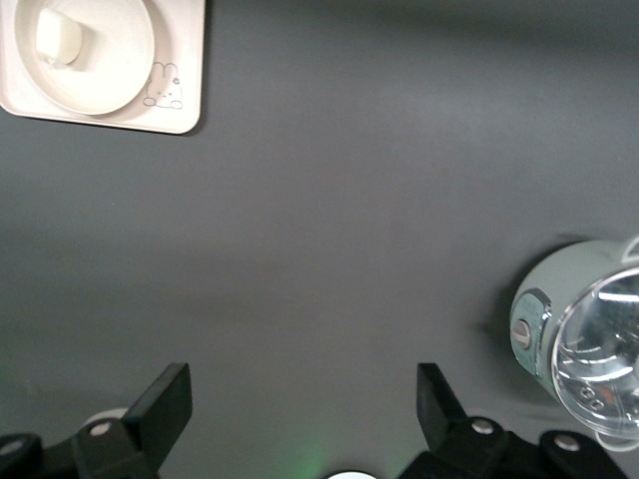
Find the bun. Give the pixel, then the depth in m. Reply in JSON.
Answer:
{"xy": [58, 39], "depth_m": 0.518}

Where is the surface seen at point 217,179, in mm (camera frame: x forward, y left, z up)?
(594, 161, 95)

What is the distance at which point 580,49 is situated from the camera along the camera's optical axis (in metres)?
0.540

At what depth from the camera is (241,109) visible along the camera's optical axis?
1.876 feet

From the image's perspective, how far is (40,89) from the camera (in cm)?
55.4

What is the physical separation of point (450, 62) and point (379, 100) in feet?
0.369

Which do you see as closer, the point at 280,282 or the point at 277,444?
the point at 280,282

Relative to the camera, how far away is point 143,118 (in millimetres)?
574

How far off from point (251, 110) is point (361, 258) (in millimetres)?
282

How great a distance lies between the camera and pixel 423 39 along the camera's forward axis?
544 millimetres

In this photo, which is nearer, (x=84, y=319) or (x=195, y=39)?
(x=195, y=39)

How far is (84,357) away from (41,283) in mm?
145

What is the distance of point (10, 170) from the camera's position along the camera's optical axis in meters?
0.600

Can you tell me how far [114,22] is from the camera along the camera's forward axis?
0.546 metres

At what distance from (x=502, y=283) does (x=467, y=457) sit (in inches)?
22.94

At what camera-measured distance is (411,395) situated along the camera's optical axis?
66.4 centimetres

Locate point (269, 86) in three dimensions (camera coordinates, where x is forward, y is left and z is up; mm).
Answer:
(564, 78, 227)
